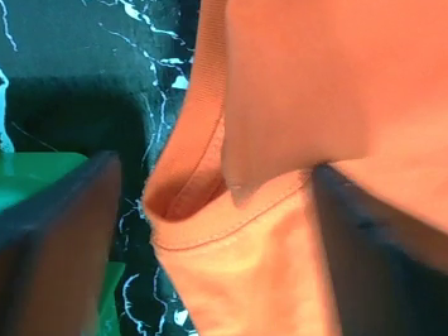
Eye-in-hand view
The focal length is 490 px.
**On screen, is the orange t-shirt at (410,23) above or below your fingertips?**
above

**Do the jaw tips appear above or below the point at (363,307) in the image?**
above

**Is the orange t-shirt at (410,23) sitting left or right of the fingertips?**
right

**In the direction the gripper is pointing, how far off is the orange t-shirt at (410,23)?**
about 3.2 centimetres

